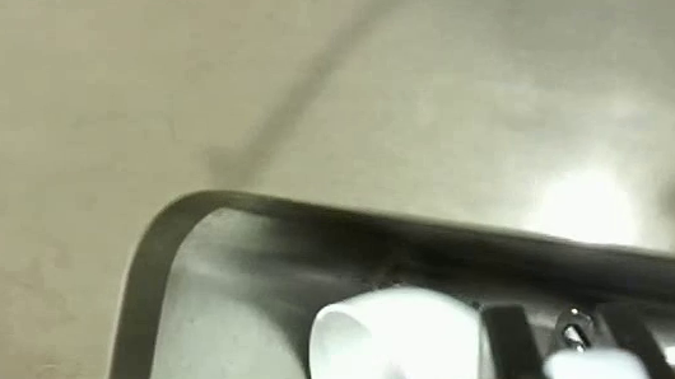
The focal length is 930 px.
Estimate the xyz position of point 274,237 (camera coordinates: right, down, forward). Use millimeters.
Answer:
(-22, 18, 339)

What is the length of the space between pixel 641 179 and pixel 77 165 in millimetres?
198

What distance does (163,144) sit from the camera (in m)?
0.318

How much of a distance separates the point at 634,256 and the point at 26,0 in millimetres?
248

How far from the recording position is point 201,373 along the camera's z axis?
1.148 feet

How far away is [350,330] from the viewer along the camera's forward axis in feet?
1.171

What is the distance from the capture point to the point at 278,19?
300 millimetres

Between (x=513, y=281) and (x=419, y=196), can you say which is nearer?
(x=419, y=196)

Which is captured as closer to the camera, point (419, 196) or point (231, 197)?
point (419, 196)

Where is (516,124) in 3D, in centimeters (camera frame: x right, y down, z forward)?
(4.8, -1.7, 25.2)

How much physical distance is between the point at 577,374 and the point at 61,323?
0.236m

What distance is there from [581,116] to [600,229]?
3.0 centimetres

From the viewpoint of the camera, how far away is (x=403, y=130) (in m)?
0.270

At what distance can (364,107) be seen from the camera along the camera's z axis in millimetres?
278

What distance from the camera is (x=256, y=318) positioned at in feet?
1.223

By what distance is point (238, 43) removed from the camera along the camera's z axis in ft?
1.009

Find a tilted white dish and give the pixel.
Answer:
(394, 347)

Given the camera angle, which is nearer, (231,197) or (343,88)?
(343,88)
